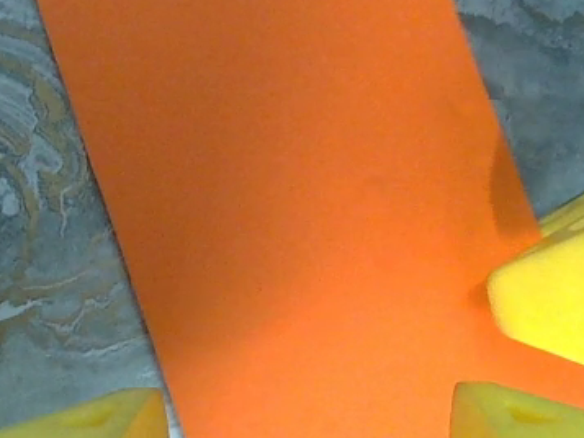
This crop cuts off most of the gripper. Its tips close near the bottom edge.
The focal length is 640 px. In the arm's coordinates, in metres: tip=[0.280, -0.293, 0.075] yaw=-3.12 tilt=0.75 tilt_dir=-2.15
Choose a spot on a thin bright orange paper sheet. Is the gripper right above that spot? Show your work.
Thin bright orange paper sheet: pixel (308, 177)
Where the gripper would land: (183, 369)
Error right in the picture: about 0.031 m
Error up in the picture: about 0.046 m
Picture right, in the arm's axes = (cos(yaw), sin(yaw)) = (cos(-3.12), sin(-3.12)) = (-1.000, -0.022)
Picture up, in the arm's axes = (-sin(yaw), cos(yaw)) = (0.022, -1.000)
Move = error right * picture right + error up * picture up = 0.031 * (-1.000, -0.022) + 0.046 * (0.022, -1.000) = (-0.030, -0.047) m
Target = tip + move = (0.280, -0.293) + (-0.030, -0.047) = (0.250, -0.340) m
Length of the move = sqrt((-0.030)^2 + (-0.047)^2) = 0.056 m
Lined up (within 0.02 m)? 0.056 >= 0.02, so no
